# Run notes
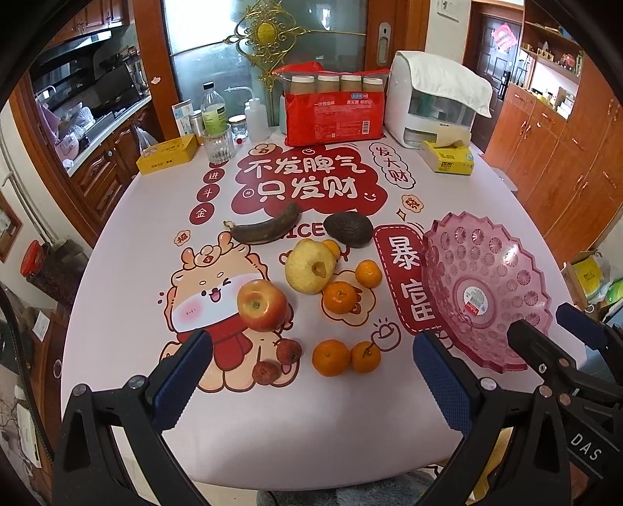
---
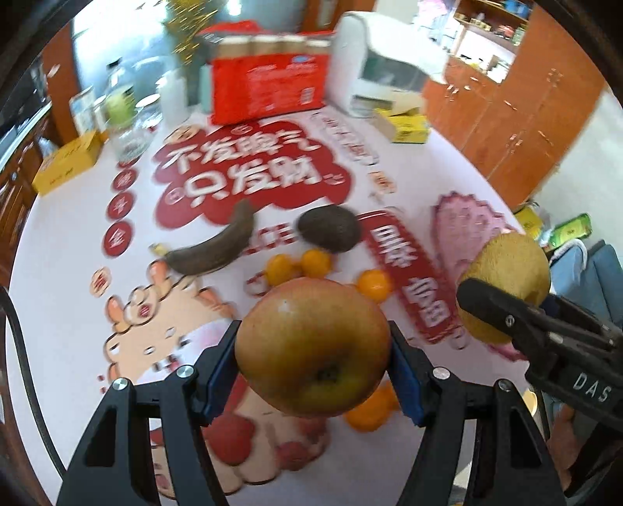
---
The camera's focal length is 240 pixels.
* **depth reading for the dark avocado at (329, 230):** 27 centimeters
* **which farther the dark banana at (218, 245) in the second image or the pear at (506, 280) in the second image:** the dark banana
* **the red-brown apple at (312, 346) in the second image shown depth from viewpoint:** 7 centimeters
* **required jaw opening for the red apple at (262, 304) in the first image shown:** 6 centimeters
